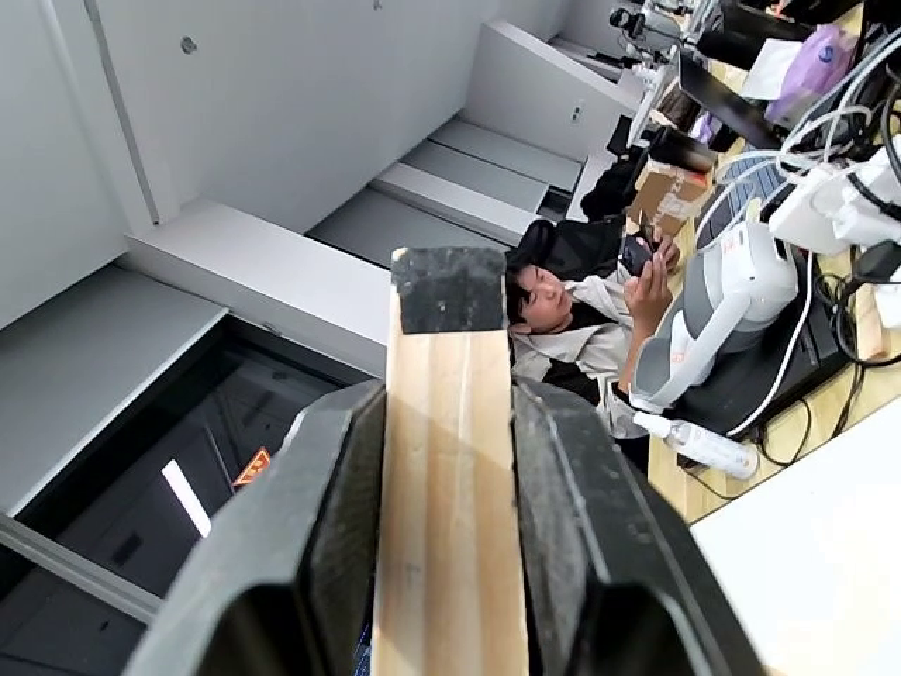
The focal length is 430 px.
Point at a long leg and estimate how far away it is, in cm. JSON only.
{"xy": [451, 562], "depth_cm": 7.8}
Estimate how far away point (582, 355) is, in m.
1.076
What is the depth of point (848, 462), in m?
0.374
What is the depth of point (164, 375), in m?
1.728
